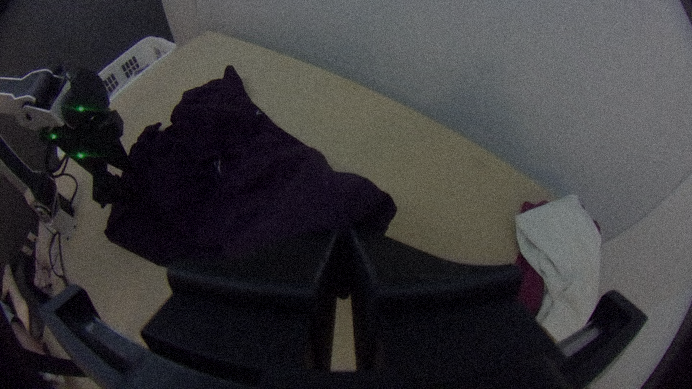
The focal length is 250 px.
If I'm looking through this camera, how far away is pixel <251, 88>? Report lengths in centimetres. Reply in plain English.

Relative to the camera, pixel <251, 88> sits at a depth of 49.0 cm.

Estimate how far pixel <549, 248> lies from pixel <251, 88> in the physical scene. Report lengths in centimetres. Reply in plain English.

Measured in 3D, the distance from pixel <251, 88> to pixel <549, 248> is 63.1 cm.

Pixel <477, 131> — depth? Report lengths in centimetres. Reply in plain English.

Pixel <477, 131> appears at a camera distance of 55.1 cm.

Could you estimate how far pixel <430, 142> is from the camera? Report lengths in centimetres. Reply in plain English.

The z-distance from the camera to pixel <430, 142> is 43.4 cm.

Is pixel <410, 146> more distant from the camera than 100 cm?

nope

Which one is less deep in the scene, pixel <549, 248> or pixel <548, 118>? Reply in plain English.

Of pixel <549, 248> and pixel <548, 118>, the one in front from the camera's view is pixel <549, 248>.

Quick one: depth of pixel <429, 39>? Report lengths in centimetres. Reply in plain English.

Looking through the camera, pixel <429, 39> is about 46.5 cm away.

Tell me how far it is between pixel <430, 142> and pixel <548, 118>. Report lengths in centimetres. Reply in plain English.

The distance from pixel <430, 142> to pixel <548, 118> is 29.8 cm.

